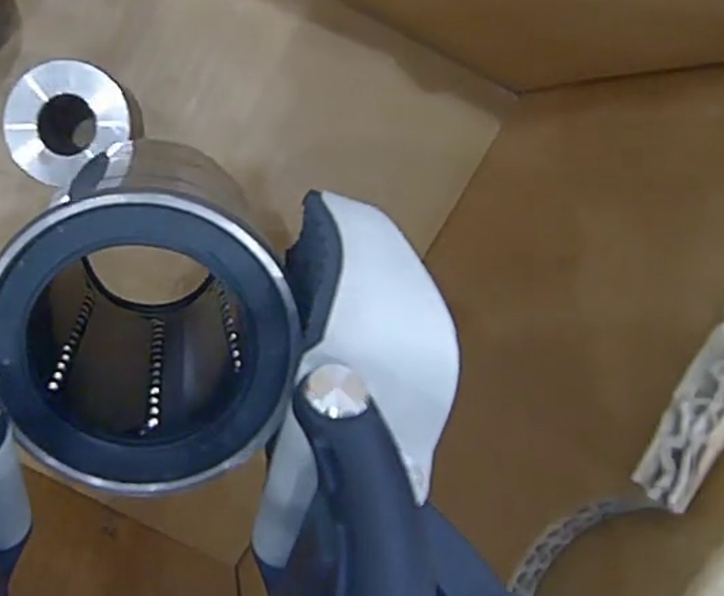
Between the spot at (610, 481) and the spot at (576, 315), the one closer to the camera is the spot at (610, 481).
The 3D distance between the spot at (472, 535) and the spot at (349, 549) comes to ten centimetres.
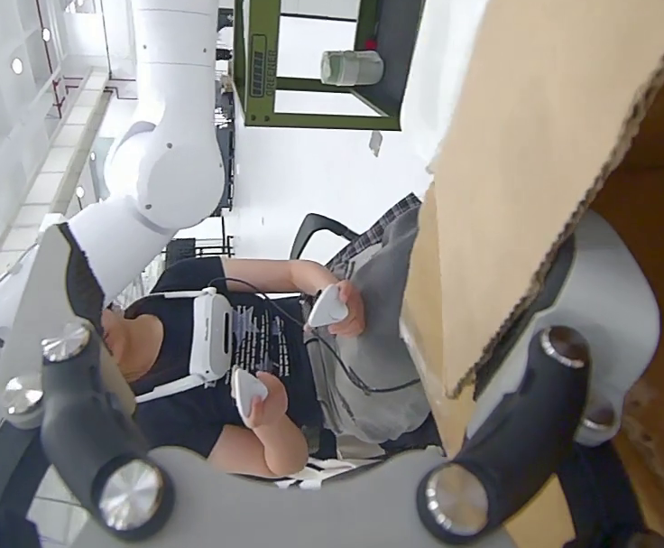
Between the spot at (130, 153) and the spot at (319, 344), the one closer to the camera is the spot at (130, 153).
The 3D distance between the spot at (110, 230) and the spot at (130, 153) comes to eight centimetres.
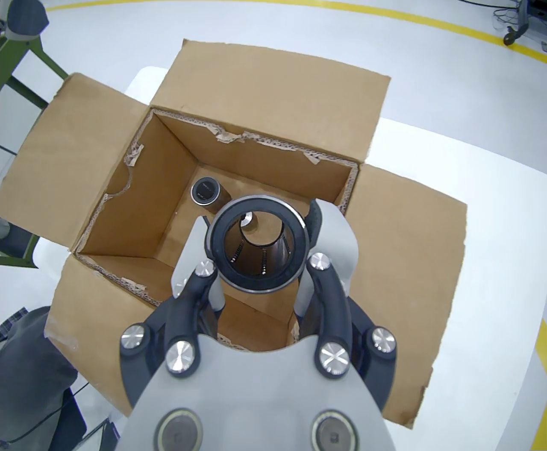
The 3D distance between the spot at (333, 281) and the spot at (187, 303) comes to six centimetres.
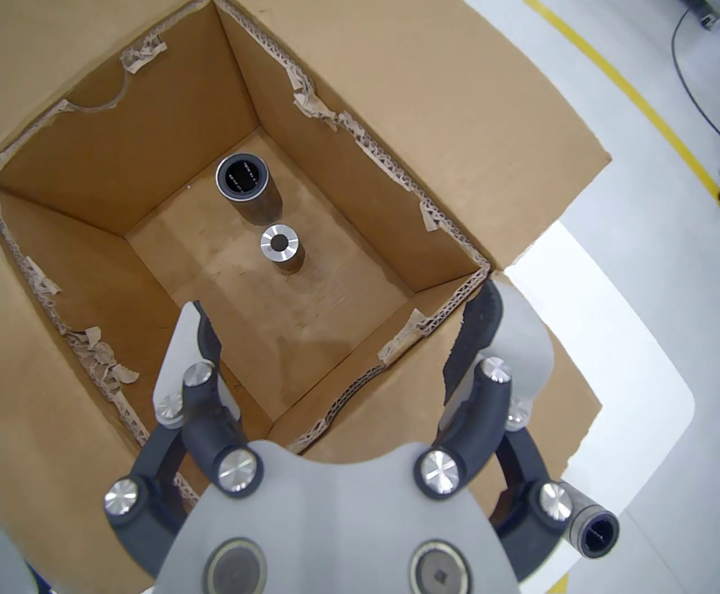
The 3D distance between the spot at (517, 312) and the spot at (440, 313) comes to eight centimetres.
